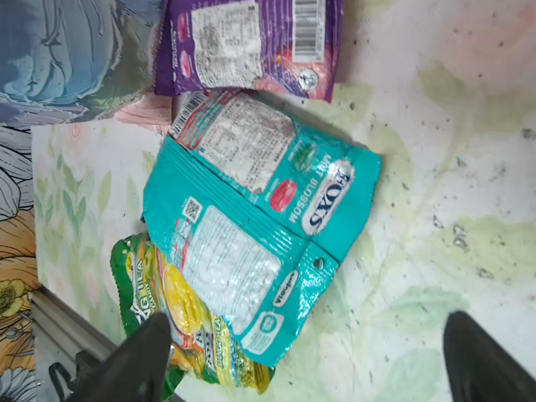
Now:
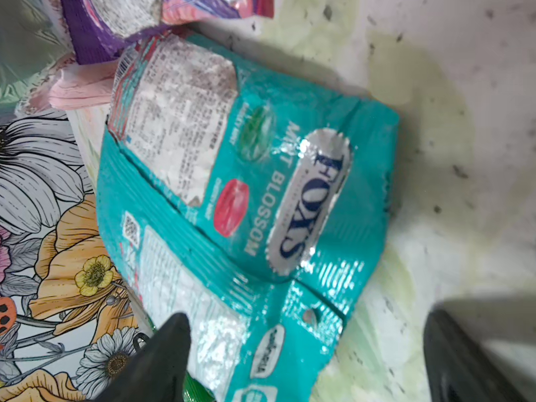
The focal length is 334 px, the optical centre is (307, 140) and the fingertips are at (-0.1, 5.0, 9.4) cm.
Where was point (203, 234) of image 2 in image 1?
[260, 209]
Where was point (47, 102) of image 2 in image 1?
[114, 114]
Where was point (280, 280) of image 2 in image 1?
[307, 238]
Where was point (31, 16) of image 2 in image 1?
[139, 57]
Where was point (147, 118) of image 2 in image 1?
[222, 139]
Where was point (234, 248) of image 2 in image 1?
[282, 218]
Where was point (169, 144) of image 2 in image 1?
[241, 156]
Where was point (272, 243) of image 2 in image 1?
[306, 216]
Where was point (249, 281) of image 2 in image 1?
[290, 237]
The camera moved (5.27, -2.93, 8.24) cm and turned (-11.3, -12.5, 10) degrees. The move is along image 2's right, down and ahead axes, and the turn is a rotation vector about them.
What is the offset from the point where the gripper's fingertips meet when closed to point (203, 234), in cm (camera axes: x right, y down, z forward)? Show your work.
Same point in image 1: (260, 209)
Lens distortion: small
With the camera's turn undone = (260, 209) rotated by (11.3, 12.5, -10) degrees = (340, 143)
Disparity in x = 340 − 203 = 137 px
Pixels from centre = 340 − 307 = 33 px
Depth = (focal length × move right − pixels from centre × move ahead) / disparity = (334 × 5.27 − 33 × 8.24) / 137 = (1760.18 − 271.92) / 137 = 1488.26 / 137 = 10.9 cm
Right of the camera ≈ -3.4 cm
Down from the camera ≈ 2.9 cm
Offset = (right, down, depth) − fingertips = (-3.4, 2.9, 10.9) − (-0.1, 5.0, 9.4) = (-3.3, -2.1, 1.5) cm
Between the fingers? no
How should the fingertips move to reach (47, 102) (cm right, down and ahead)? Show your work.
Same point in image 1: (114, 114)
Lens distortion: small
With the camera's turn undone = (114, 114) rotated by (11.3, 12.5, -10) degrees = (191, 78)
Disparity in x = 191 − 47 = 144 px
Pixels from centre = 191 − 307 = -116 px
Depth = (focal length × move right − pixels from centre × move ahead) / disparity = (334 × 5.27 − (-116) × 8.24) / 144 = (1760.18 − (-955.84)) / 144 = 2716.02 / 144 = 18.9 cm
Right of the camera ≈ -14.7 cm
Down from the camera ≈ -2.0 cm
Offset = (right, down, depth) − fingertips = (-14.7, -2.0, 18.9) − (-0.1, 5.0, 9.4) = (-14.6, -7.0, 9.5) cm
Between the fingers? no
